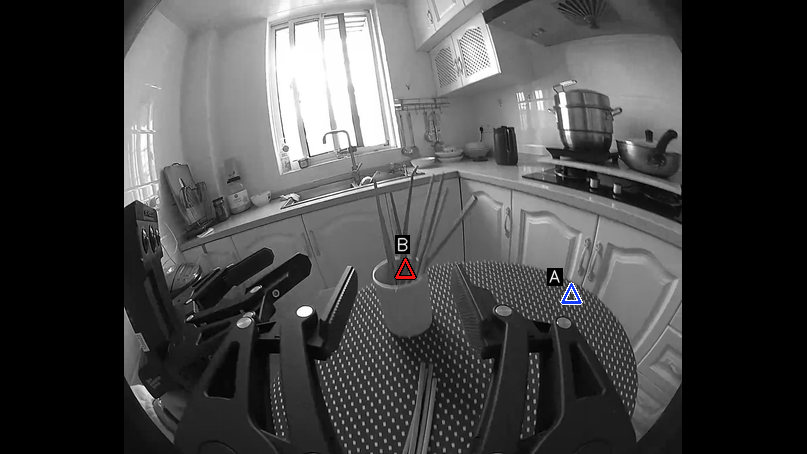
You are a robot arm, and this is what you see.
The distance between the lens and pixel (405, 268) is 334 mm.
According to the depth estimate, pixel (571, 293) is 301 mm from the camera.
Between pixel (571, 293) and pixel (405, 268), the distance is 328 mm.
